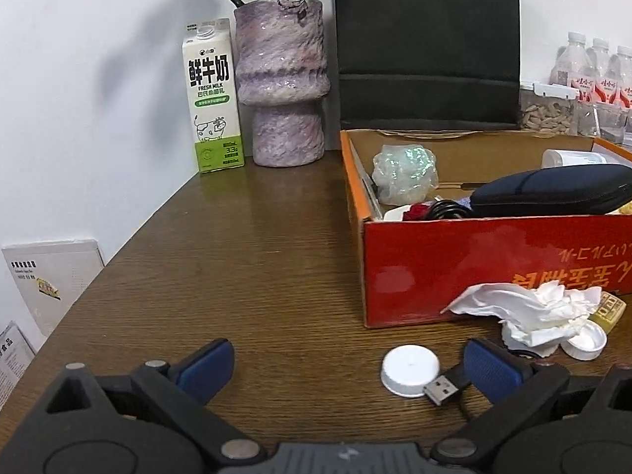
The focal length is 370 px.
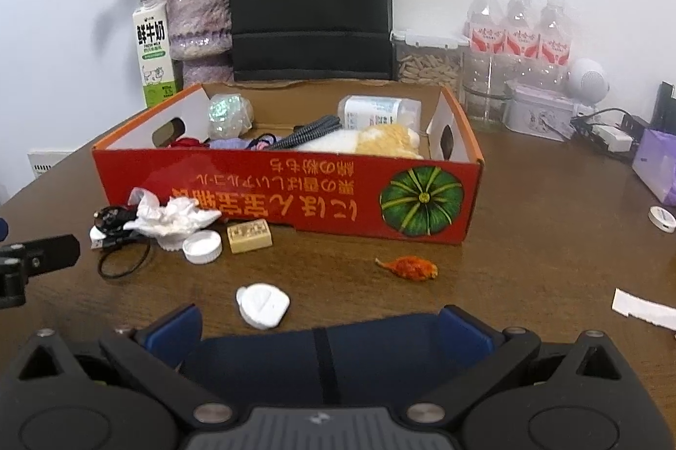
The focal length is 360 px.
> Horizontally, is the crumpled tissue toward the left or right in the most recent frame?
left
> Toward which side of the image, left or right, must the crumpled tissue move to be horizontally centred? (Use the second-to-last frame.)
left
